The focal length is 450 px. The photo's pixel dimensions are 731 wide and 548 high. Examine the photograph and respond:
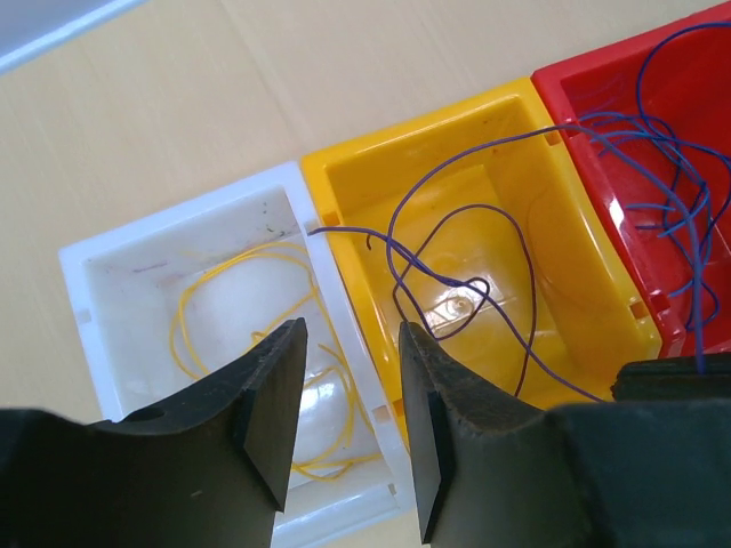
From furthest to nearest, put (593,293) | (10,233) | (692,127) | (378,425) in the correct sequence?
(10,233) → (692,127) → (593,293) → (378,425)

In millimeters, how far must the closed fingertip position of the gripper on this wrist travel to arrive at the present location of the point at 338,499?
116

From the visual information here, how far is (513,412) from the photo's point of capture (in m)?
0.07

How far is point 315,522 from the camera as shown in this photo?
221 mm

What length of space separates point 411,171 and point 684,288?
0.601 ft

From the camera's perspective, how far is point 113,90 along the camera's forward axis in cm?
30.6

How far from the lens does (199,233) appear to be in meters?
0.23

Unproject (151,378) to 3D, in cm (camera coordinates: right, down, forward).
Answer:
(-11.5, 5.2, 23.4)

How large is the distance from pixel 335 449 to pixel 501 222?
6.83 inches

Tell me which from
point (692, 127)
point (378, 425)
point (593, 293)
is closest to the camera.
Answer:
point (378, 425)

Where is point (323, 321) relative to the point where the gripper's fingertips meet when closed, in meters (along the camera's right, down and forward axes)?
(-0.022, 0.009, 0.128)

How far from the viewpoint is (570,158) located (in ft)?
0.69

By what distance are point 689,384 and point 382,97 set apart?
0.24m

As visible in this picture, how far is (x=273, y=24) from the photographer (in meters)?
0.31

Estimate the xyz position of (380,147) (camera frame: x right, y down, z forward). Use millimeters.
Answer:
(6, -63, 214)

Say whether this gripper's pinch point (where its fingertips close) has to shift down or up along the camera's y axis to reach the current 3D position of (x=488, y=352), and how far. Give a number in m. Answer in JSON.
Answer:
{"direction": "down", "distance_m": 0.027}

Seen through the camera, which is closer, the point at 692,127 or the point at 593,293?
the point at 593,293

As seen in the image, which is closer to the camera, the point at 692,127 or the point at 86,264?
the point at 86,264

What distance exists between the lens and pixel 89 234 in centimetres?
29.2

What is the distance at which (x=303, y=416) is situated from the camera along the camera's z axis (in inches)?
10.58

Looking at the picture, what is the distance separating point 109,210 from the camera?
0.29 metres

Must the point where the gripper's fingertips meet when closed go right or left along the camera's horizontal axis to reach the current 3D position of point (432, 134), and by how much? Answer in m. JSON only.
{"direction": "right", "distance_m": 0.037}

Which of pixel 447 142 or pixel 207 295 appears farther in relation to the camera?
pixel 207 295

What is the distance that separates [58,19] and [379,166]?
264 mm

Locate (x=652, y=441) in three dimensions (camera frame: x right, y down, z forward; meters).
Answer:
(0.021, 0.012, 0.032)

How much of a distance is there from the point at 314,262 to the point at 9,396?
0.751ft

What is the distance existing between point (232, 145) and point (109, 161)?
0.09m
